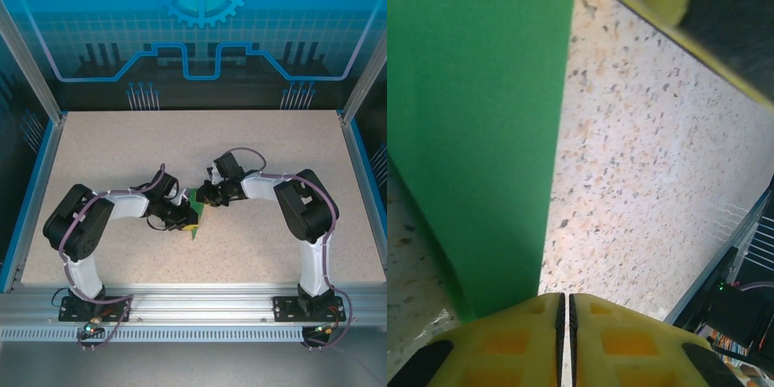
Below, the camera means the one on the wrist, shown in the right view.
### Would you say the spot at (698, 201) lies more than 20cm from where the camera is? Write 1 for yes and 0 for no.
1

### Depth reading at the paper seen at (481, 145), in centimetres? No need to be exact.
6

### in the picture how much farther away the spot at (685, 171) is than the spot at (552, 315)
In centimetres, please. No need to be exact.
12

